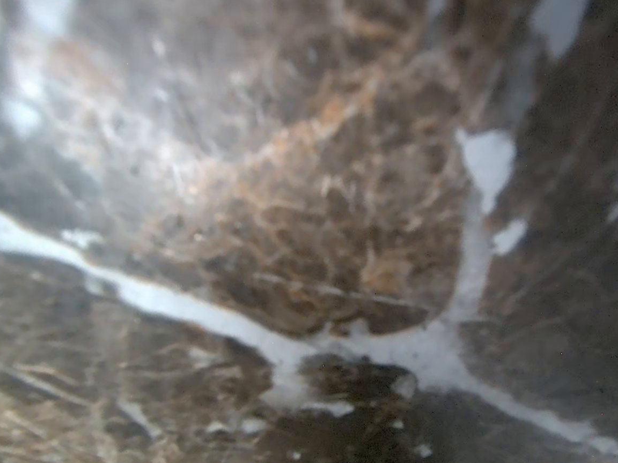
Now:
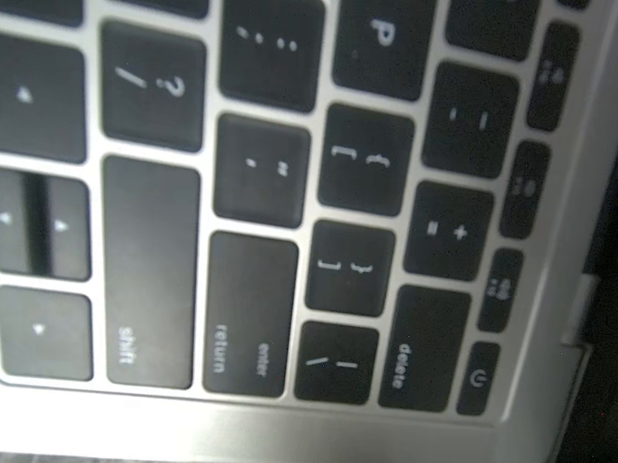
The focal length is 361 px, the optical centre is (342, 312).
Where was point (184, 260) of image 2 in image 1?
out of view
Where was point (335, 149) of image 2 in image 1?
out of view
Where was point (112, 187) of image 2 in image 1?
out of view
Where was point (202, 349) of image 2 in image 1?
out of view
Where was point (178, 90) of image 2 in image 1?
out of view
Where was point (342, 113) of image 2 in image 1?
out of view
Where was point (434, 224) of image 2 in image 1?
out of view
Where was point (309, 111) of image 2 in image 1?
out of view
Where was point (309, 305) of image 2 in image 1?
out of view
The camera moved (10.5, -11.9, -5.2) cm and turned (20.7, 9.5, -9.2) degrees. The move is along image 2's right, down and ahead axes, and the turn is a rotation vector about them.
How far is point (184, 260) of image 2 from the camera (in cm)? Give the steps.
Match in image 1: out of view, so can't triangulate
Depth ≈ 6.9 cm
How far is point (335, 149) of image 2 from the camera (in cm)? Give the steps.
Match in image 1: out of view, so can't triangulate
Depth ≈ 6.7 cm
